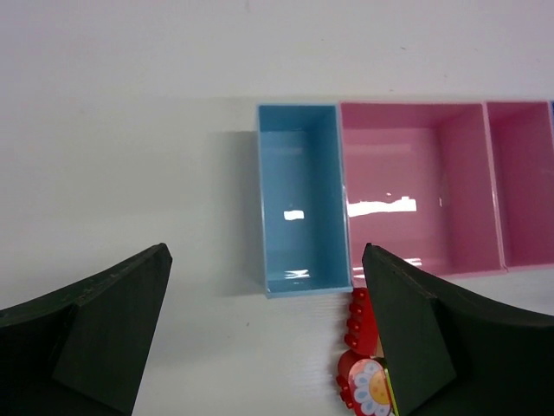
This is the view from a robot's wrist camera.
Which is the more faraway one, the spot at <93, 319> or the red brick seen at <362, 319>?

The red brick seen at <362, 319>

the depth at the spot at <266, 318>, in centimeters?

34.7 cm

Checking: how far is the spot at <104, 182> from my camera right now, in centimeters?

33.8 cm

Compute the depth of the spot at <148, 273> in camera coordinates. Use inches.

5.0 in

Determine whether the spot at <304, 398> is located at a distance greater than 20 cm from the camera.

Yes

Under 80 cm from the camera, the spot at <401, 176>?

Yes

